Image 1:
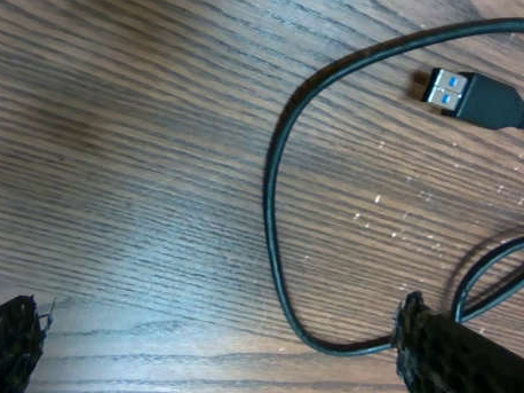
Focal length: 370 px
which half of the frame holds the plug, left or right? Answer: Right.
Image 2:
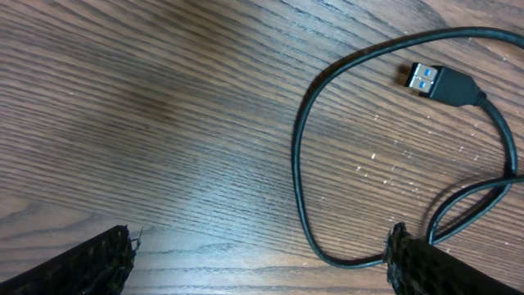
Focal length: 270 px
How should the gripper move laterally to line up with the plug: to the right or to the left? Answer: Right.
